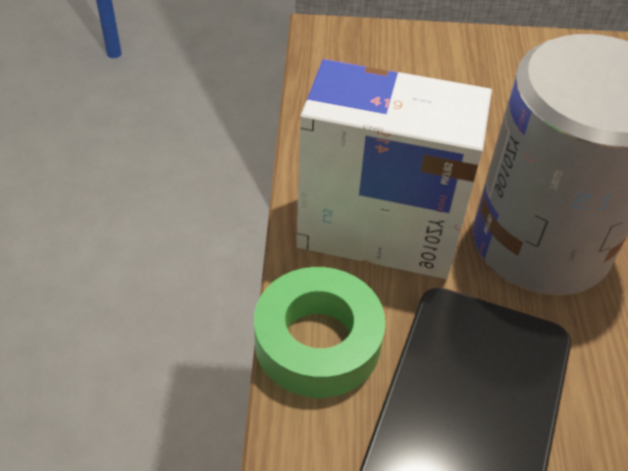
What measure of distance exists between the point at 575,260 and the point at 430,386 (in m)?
0.093

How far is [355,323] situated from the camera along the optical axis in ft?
1.187

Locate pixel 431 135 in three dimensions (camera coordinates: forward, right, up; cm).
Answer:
(33.8, 5.0, 4.3)

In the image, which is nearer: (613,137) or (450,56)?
(613,137)

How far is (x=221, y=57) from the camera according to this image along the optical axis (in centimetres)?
149.2

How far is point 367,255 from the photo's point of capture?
40.4 cm

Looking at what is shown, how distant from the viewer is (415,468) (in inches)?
12.94

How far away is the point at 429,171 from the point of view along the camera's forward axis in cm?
35.0

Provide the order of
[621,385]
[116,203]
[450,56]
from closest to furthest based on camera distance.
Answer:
[621,385]
[450,56]
[116,203]

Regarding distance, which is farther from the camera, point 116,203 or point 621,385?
point 116,203

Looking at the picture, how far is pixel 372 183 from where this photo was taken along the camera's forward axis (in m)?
0.365

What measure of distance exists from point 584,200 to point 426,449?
127 mm

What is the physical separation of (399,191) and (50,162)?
3.444ft

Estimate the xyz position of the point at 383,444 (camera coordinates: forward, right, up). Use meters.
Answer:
(0.335, 0.029, -0.089)

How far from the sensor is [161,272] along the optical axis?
1.158 metres

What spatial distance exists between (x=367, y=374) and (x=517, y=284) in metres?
0.094

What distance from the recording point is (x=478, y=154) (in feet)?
1.103
